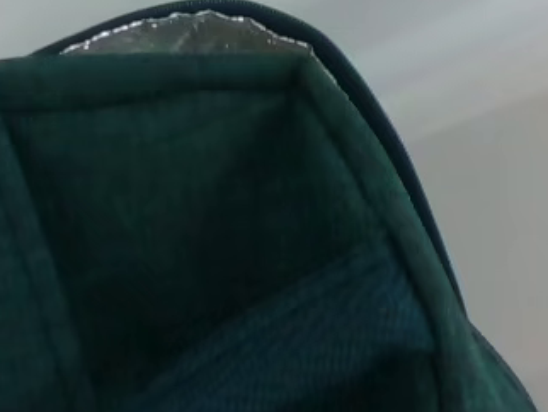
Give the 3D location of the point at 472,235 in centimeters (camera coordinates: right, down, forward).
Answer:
(29.5, 4.4, 161.0)

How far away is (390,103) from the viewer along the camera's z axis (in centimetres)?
133.6

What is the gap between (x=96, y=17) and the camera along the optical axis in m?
0.770

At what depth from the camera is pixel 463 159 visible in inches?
63.70

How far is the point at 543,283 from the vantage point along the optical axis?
1.604m

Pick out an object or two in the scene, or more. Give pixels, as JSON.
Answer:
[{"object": "bag", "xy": [51, 324]}]

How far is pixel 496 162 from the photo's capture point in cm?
161.8

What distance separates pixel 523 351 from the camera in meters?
1.598

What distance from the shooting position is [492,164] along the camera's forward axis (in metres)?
1.618

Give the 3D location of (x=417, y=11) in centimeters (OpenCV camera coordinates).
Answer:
(13.9, -19.1, 103.1)

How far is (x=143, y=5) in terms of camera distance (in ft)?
2.559
